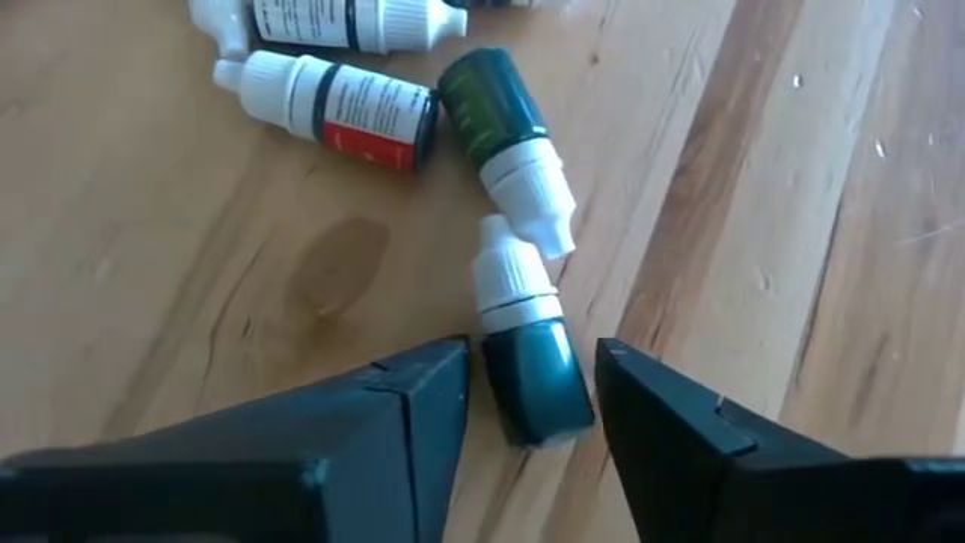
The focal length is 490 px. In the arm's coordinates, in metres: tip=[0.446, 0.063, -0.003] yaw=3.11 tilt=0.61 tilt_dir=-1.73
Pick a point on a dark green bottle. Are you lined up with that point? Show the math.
Dark green bottle: at (531, 355)
Where the gripper would land, going straight down: (539, 356)
Gap right in the image ≈ -0.004 m
Gap up in the image ≈ -0.001 m
Image right, in the arm's axes = (cos(yaw), sin(yaw)) = (cos(3.11), sin(3.11)) = (-1.000, 0.032)
Image up, in the arm's axes = (-sin(yaw), cos(yaw)) = (-0.032, -1.000)
Move = gap right × image right + gap up × image up = -0.004 × (-1.000, 0.032) + (-0.001) × (-0.032, -1.000) = (0.004, 0.001) m
New position = tip + move = (0.446, 0.063) + (0.004, 0.001) = (0.450, 0.064) m
Length of the move = √(0.004² + 0.001²) = 0.004 m
Lined up (within 0.02 m)? 0.004 < 0.02, so yes
